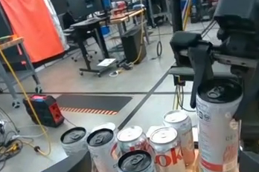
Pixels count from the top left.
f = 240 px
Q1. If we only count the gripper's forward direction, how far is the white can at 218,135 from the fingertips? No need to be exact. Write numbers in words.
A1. nineteen centimetres

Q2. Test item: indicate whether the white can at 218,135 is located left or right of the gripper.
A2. right

